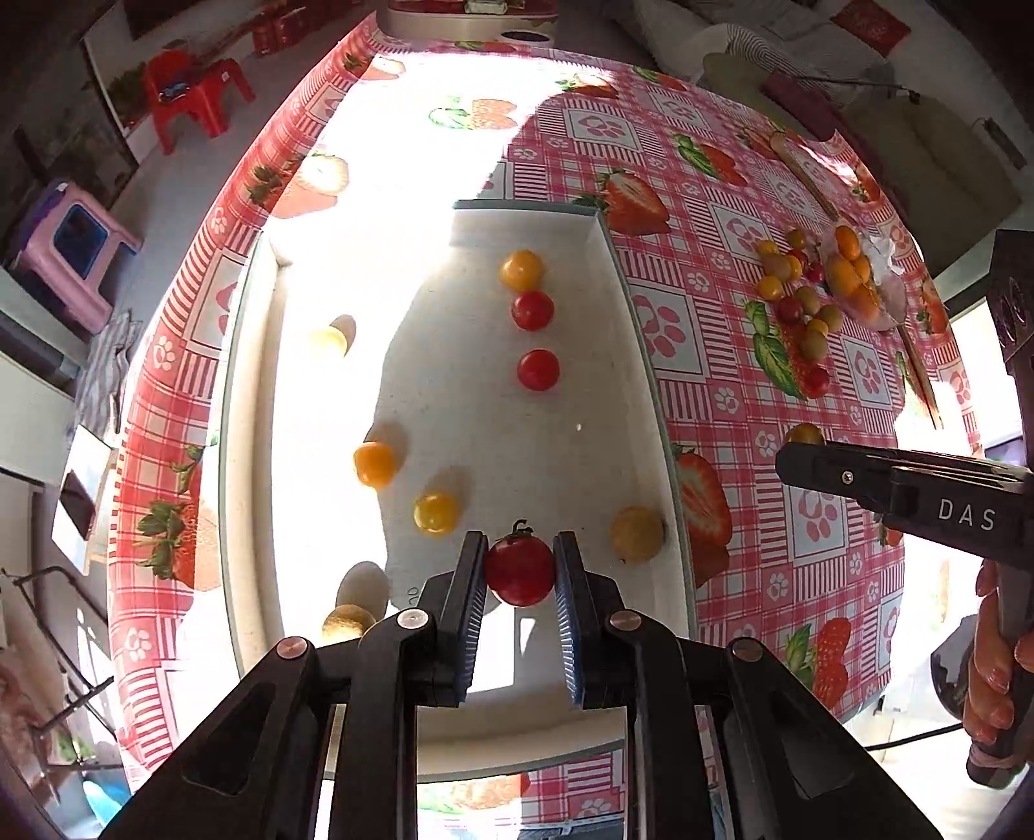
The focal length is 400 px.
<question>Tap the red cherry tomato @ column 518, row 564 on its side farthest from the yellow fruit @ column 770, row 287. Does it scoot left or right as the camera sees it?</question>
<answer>right</answer>
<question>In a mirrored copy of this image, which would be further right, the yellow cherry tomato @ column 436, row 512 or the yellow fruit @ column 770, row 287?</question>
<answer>the yellow cherry tomato</answer>
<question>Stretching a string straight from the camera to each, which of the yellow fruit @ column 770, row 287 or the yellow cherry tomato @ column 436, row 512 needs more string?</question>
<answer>the yellow fruit</answer>
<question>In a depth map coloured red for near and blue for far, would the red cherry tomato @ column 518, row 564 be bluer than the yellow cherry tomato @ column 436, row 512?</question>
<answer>no</answer>
